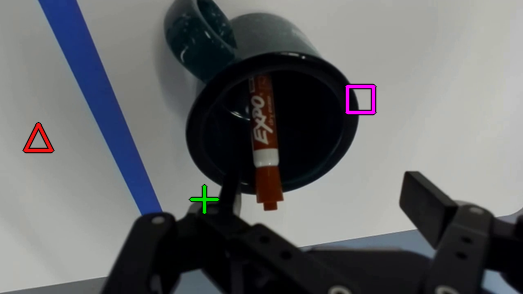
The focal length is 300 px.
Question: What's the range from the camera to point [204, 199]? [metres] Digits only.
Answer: 0.336

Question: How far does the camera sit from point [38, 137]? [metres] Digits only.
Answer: 0.267

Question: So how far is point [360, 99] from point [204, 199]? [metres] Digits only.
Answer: 0.196

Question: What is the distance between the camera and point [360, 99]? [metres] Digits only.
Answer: 0.283

